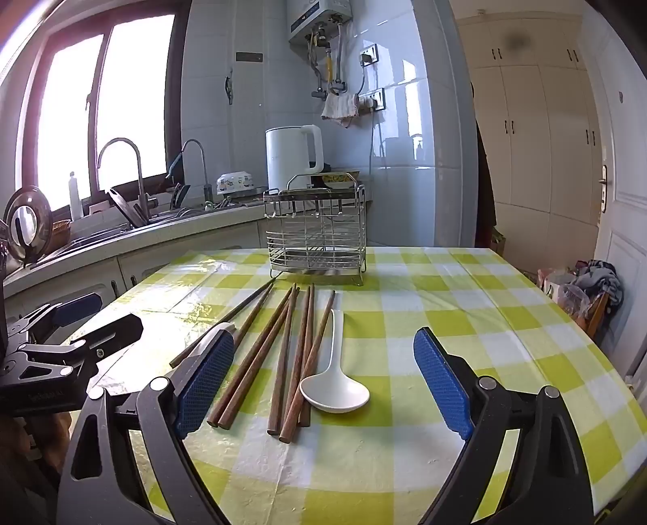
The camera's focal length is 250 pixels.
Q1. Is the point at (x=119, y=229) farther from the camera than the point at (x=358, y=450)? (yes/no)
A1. yes

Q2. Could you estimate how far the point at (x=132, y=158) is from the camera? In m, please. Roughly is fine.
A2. around 0.93 m

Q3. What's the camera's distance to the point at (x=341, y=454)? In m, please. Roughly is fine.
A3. around 0.14 m

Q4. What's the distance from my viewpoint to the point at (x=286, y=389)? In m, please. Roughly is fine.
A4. around 0.21 m

